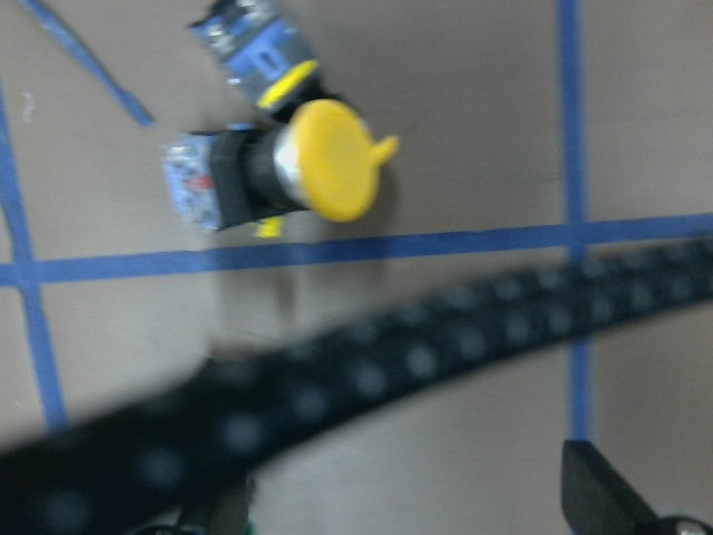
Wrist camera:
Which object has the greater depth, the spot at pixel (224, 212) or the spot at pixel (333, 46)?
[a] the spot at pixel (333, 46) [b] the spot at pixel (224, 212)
[a] the spot at pixel (333, 46)
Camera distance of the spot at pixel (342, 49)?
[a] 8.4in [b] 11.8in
[a] 8.4in
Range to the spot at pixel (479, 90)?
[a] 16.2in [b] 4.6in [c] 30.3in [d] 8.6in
[d] 8.6in
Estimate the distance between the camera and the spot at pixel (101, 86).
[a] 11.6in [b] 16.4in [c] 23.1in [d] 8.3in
[d] 8.3in
